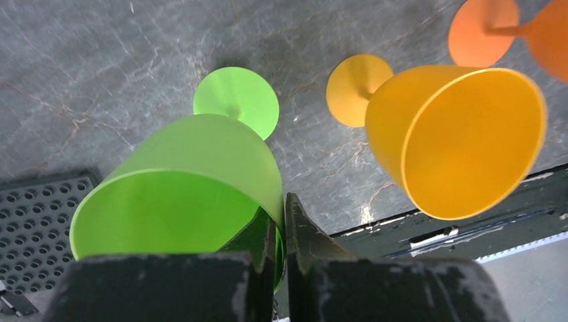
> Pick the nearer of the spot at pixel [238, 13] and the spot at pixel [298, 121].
The nearer one is the spot at pixel [238, 13].
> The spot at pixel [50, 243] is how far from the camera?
12.1 in.
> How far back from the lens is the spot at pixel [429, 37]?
That's 11.3 in.
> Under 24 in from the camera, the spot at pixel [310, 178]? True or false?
true
